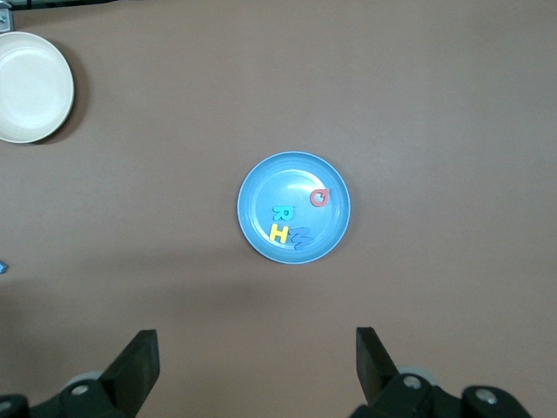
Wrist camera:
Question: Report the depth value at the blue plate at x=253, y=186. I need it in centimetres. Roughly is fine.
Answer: About 60 cm

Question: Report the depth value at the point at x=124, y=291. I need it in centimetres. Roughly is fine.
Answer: About 64 cm

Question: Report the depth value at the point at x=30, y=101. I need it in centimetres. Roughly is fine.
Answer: About 62 cm

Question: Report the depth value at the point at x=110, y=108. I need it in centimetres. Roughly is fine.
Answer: About 62 cm

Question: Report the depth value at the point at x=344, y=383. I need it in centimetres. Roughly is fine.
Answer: About 62 cm

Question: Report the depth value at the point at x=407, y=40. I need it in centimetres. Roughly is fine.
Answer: About 59 cm

